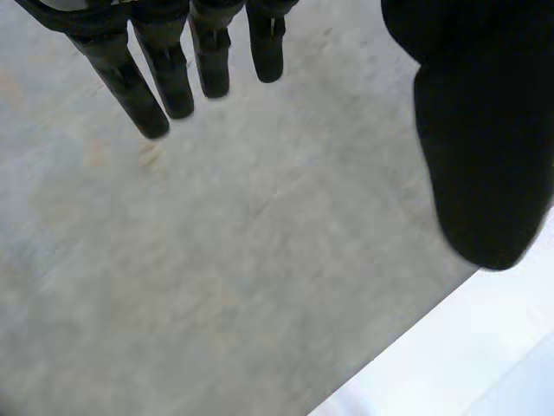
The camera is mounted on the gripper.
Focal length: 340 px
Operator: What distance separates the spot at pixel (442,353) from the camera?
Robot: 48.9 cm
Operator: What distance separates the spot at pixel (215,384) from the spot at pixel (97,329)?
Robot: 16.9 cm
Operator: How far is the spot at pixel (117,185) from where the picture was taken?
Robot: 45.4 cm
